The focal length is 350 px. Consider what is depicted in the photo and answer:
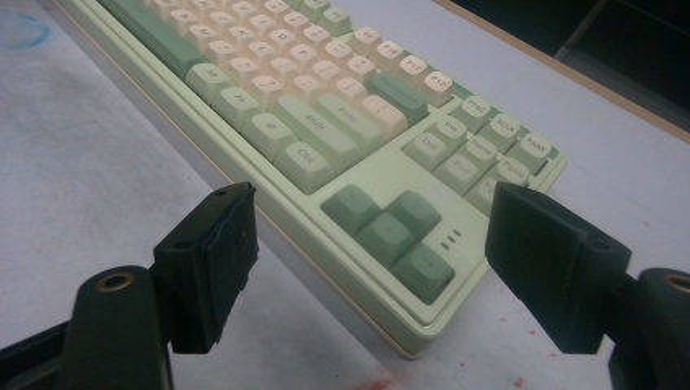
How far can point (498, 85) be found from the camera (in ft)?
1.016

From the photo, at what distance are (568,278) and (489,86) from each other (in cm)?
27.1

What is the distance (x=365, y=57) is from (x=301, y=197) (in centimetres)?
11.9

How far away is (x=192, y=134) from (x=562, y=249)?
15.8cm

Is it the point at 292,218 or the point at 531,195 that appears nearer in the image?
the point at 531,195

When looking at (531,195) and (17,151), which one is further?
(17,151)

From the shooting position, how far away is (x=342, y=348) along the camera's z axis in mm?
133

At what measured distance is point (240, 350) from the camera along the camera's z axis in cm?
12.4

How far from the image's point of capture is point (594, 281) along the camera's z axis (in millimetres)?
68

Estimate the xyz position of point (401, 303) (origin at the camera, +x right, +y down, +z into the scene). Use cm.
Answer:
(2.2, 3.9, 12.8)

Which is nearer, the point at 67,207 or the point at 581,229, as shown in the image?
the point at 581,229

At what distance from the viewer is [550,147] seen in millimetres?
185

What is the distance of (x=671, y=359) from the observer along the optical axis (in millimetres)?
51

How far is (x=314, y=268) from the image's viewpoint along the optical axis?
0.145 meters

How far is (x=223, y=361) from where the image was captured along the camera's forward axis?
12.0cm

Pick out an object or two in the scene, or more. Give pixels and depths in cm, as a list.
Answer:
- green arrow keys (391, 234): 13.5 cm

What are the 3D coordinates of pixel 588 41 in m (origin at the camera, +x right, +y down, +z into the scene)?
(0.945, -0.589, 1.327)

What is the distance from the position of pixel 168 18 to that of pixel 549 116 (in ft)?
0.962
